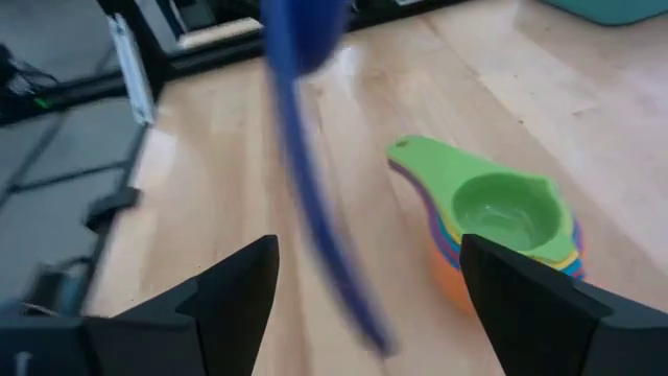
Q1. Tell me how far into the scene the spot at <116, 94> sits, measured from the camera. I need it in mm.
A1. 541 millimetres

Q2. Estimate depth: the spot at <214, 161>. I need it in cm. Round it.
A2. 37 centimetres

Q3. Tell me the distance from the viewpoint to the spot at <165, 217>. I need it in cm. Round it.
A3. 33 centimetres

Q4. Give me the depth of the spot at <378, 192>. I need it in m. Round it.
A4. 0.30 metres

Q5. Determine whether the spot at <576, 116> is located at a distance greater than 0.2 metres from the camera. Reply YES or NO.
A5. YES

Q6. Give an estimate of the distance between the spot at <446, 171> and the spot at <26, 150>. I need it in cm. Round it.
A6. 292 centimetres

